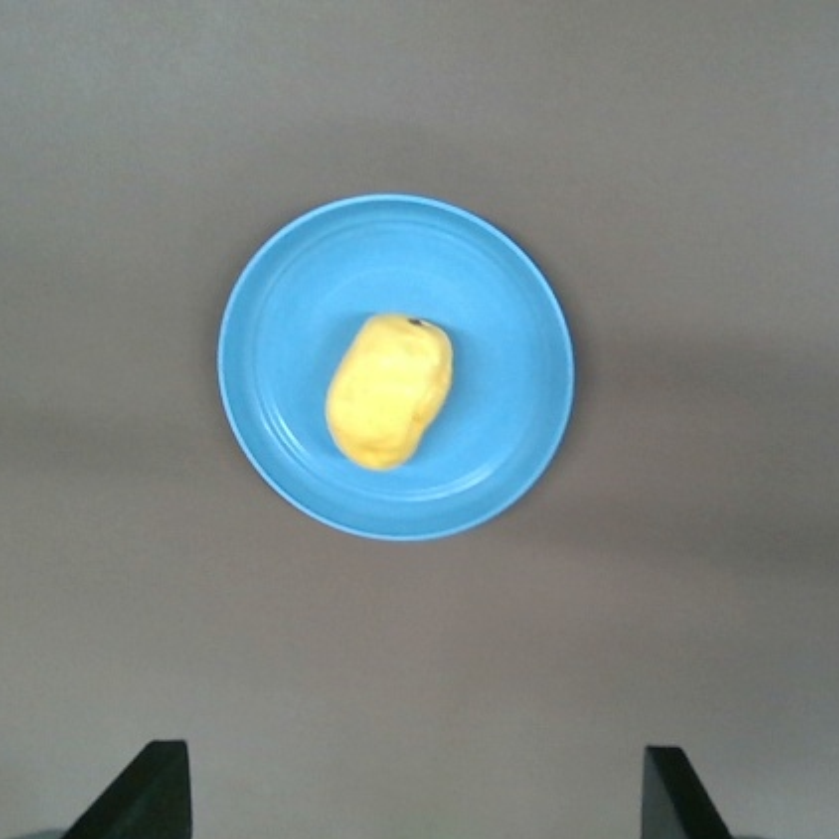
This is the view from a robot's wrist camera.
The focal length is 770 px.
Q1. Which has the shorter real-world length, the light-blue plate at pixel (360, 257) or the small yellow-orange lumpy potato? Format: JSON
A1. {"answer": "small yellow-orange lumpy potato"}

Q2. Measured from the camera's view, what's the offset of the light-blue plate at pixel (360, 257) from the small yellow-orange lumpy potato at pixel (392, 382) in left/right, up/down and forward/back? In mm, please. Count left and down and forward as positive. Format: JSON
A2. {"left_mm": 20, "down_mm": -72, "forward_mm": 23}

